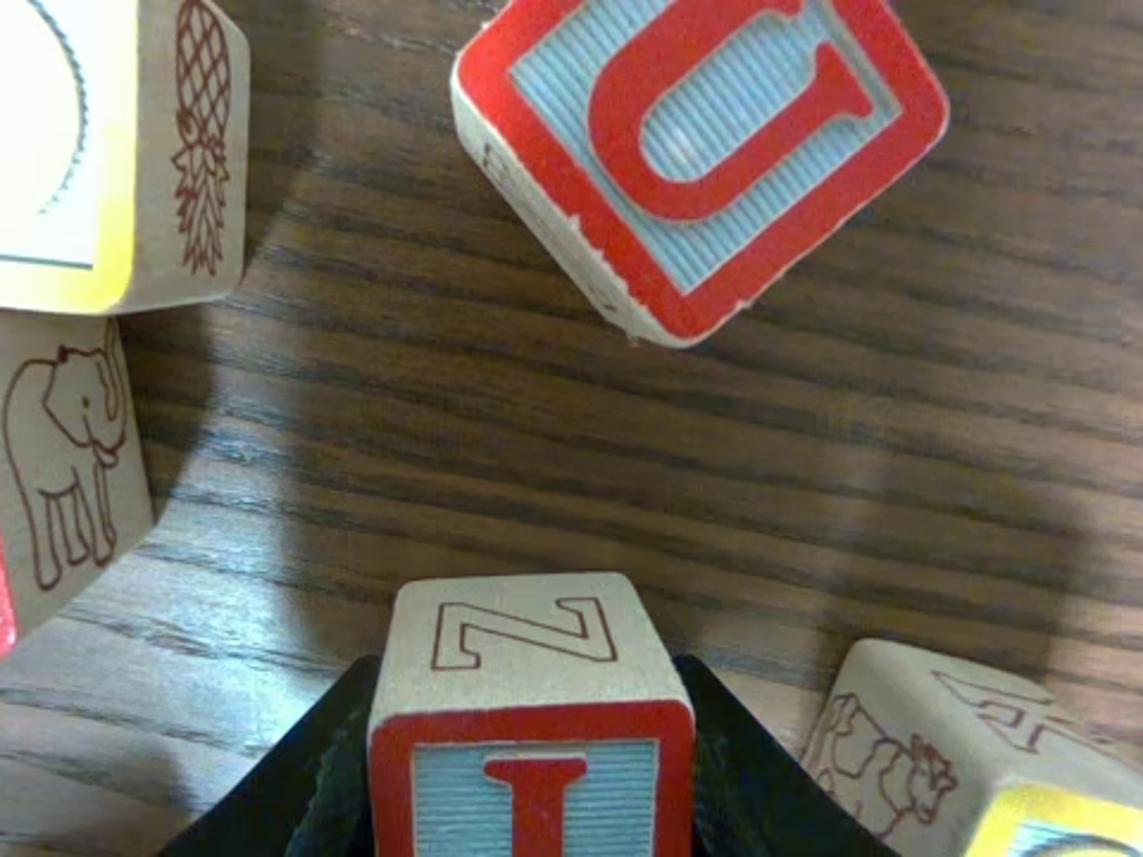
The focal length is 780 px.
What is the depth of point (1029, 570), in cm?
10.3
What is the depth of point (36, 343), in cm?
7.2
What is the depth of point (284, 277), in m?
0.090
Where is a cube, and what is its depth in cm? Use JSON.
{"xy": [529, 715], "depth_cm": 6.8}
